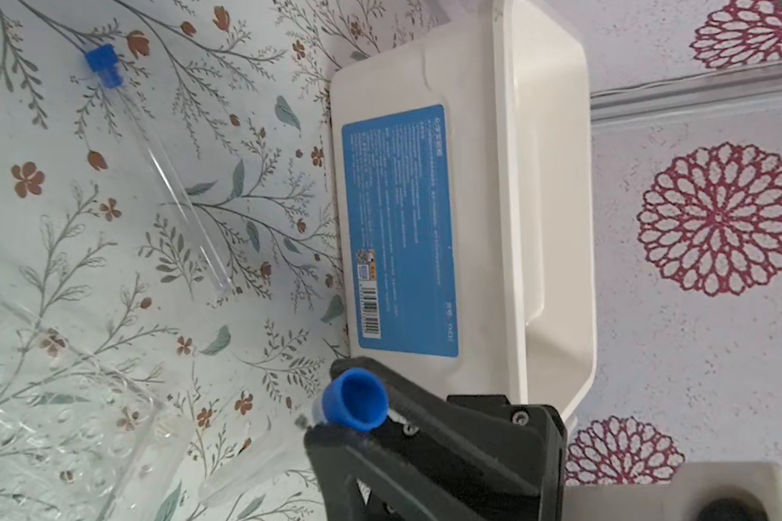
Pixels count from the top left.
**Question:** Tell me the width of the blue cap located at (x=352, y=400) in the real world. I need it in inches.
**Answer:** 0.7 in

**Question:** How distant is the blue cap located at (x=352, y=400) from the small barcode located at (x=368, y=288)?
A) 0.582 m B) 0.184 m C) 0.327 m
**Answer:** C)

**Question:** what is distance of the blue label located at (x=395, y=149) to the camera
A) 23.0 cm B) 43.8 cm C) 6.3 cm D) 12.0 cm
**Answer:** B)

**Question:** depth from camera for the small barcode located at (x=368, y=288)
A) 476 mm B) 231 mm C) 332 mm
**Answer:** A)

